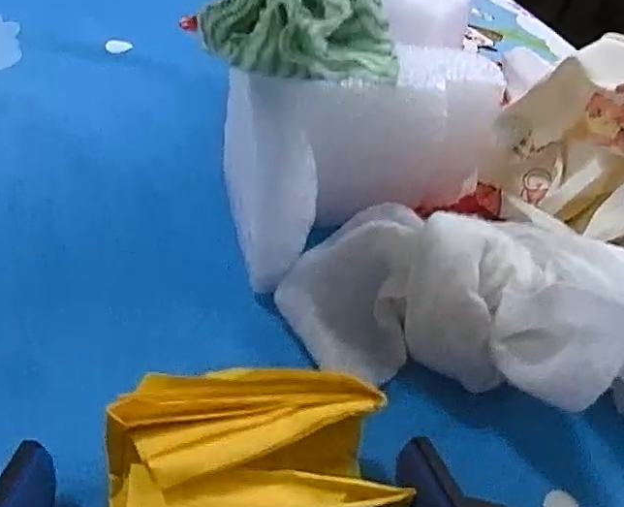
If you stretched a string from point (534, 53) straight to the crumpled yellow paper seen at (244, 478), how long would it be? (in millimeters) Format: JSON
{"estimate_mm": 334}
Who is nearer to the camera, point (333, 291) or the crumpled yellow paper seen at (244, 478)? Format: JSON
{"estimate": "crumpled yellow paper seen at (244, 478)"}
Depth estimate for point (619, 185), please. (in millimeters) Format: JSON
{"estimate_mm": 167}
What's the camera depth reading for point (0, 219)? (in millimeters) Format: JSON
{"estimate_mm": 171}
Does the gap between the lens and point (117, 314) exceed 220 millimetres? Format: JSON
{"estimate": false}
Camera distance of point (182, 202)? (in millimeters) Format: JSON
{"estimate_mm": 190}
